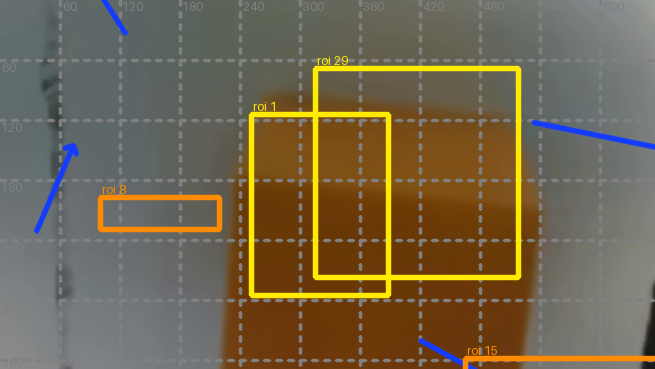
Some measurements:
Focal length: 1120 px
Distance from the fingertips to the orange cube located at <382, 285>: 23 millimeters.
